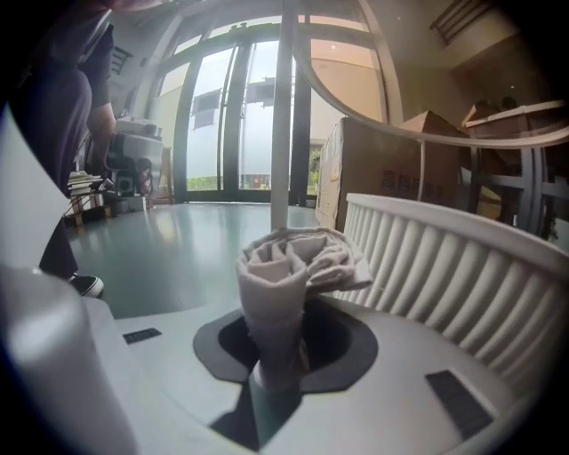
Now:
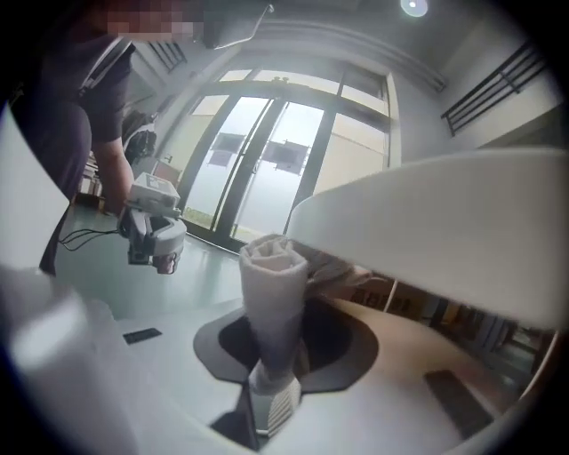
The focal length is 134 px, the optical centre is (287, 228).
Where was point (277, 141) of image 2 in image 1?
[256, 81]
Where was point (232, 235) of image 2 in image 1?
[241, 187]
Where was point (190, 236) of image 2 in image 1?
[199, 204]
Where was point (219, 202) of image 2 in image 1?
[217, 159]
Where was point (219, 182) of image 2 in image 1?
[211, 141]
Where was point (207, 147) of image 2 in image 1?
[187, 115]
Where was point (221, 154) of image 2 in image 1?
[203, 114]
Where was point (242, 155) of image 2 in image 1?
[224, 106]
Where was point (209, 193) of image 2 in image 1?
[205, 156]
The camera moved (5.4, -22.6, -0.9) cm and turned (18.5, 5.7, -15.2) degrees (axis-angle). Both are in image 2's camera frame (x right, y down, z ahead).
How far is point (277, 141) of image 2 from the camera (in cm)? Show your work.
Same point in image 1: (256, 81)
Lens distortion: too large to triangulate
Depth by eye ~ 160.6 cm
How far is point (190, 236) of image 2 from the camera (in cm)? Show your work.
Same point in image 1: (199, 204)
Lens distortion: too large to triangulate
Depth by eye ~ 148.4 cm
